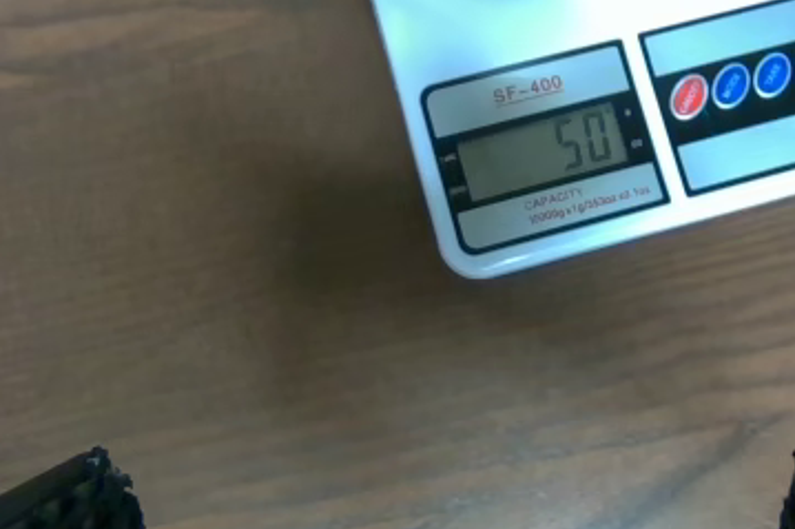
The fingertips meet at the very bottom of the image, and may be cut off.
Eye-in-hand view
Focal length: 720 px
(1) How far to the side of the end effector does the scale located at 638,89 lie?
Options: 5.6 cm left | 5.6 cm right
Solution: 5.6 cm right
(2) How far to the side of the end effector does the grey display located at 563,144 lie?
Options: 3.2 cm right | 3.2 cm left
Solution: 3.2 cm right
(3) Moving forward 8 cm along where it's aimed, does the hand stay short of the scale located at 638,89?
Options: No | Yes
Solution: Yes
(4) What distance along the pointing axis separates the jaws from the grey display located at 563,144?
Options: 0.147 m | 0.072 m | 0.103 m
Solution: 0.147 m
